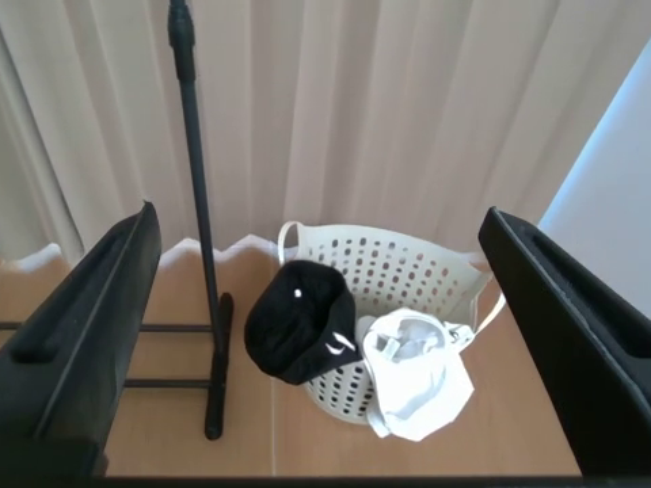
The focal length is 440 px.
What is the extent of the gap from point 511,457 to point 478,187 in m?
0.715

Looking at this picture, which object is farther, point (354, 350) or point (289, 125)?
point (289, 125)

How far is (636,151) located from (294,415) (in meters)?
1.022

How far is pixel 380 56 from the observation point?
1014 millimetres

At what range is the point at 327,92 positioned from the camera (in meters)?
1.085

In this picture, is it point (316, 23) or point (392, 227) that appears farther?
point (392, 227)

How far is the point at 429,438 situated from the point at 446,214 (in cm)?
65.8

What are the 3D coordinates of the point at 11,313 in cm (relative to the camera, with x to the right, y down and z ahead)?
(-87.3, 19.5, 115.5)

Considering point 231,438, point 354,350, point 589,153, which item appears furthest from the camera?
point 589,153

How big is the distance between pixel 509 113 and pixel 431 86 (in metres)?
0.227

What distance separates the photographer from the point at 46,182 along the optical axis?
3.611 ft

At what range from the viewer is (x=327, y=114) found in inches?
44.46

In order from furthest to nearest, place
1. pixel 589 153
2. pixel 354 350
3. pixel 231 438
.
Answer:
pixel 589 153
pixel 231 438
pixel 354 350

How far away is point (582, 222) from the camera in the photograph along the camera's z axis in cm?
127.4

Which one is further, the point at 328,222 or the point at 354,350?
the point at 328,222

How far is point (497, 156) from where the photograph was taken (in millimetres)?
1252

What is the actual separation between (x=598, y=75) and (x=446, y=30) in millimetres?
405

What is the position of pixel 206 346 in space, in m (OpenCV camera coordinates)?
(-0.318, 0.275, 1.161)

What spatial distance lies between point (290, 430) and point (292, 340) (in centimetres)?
32.7

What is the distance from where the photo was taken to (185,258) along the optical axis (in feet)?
4.547

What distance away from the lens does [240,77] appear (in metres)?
1.029

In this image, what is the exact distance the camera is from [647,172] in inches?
41.89

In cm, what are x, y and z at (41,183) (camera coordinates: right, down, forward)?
(-74.3, -15.8, 109.6)
